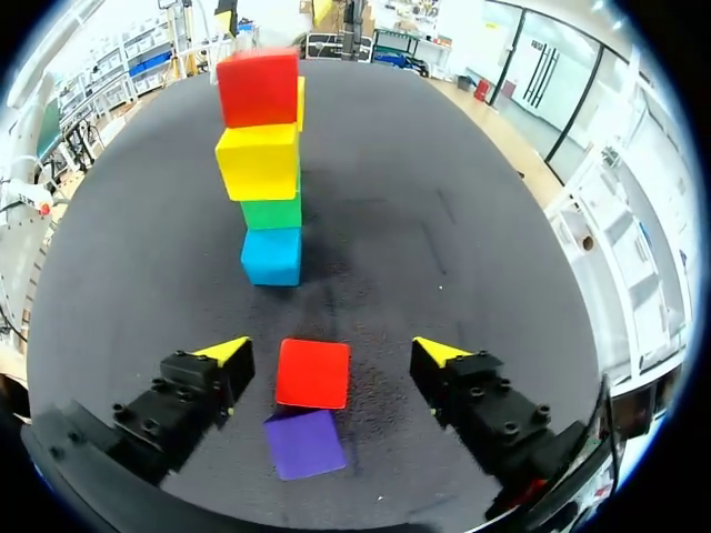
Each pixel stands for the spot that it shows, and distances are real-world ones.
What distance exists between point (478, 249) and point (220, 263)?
0.659ft

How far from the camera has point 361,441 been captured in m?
0.10

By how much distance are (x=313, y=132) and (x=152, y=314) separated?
0.23 m

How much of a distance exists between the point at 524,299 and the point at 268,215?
0.687ft

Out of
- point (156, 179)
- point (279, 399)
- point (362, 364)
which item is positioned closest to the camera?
point (279, 399)

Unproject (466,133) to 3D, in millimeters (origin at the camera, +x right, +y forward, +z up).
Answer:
(196, 290, 195)

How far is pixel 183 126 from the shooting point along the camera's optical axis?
0.24 m

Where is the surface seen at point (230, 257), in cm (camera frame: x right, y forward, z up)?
(-7.5, 14.9, 0.1)

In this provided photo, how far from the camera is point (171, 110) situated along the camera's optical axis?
271mm

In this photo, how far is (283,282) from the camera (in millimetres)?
138

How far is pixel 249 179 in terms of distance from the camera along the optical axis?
88 mm

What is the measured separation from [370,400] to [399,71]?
26.03 inches

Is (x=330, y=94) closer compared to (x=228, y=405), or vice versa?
(x=228, y=405)

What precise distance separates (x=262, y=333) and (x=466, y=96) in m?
4.61

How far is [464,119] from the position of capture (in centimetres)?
32.6

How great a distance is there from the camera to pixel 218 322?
0.412 feet

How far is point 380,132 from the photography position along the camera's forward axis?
0.25m

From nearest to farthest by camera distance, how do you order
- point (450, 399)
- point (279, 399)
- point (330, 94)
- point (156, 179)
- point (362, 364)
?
point (450, 399) < point (279, 399) < point (362, 364) < point (156, 179) < point (330, 94)

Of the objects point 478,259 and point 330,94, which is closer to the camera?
point 478,259

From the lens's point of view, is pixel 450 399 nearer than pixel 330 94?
Yes

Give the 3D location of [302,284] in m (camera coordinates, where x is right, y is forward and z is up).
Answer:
(-0.023, 0.145, -0.016)

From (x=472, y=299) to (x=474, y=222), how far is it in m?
0.08

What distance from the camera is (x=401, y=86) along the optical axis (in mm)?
369
